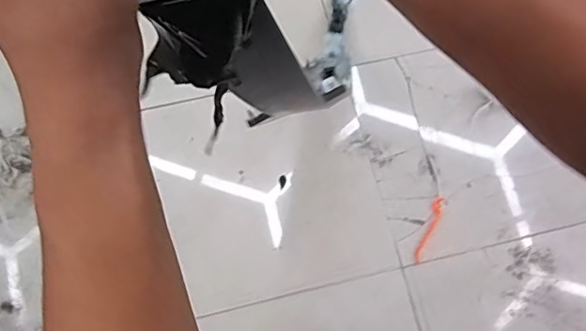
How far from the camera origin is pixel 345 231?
1508 mm

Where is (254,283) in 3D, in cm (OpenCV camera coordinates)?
(-10.0, 30.9, 143.6)

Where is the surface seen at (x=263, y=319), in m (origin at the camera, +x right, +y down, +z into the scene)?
(-0.076, 0.396, 1.412)

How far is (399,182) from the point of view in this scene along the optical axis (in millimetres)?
1546

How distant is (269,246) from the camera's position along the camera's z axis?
4.834 ft

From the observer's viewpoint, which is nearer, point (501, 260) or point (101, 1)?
point (101, 1)

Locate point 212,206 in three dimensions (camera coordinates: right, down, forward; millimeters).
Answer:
(-215, 109, 1466)

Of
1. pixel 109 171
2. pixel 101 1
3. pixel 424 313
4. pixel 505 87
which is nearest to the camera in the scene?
pixel 101 1

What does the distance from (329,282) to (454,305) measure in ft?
1.101

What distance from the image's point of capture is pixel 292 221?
1503mm

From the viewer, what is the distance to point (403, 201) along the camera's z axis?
152.8 cm

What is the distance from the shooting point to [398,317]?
143.4cm

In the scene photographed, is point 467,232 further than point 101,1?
Yes

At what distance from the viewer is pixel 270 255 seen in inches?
57.84

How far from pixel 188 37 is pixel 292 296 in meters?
1.227

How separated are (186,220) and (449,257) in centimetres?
71.2

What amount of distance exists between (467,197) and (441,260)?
18.6 cm

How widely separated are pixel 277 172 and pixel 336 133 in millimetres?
203

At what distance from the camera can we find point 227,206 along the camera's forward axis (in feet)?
4.844

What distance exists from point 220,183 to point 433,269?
624mm

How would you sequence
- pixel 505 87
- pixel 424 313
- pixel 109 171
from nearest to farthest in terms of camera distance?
pixel 109 171 → pixel 505 87 → pixel 424 313

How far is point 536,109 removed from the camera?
294 mm

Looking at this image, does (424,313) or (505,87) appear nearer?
(505,87)
